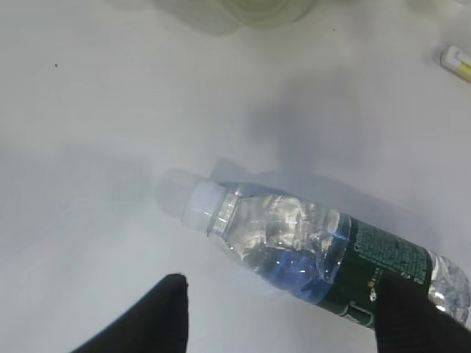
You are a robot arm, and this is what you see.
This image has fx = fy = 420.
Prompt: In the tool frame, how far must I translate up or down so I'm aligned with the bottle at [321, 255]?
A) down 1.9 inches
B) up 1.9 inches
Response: A

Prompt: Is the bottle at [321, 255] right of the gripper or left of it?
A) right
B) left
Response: A

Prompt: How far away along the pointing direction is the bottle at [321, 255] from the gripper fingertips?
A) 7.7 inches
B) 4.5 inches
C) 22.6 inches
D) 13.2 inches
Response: B

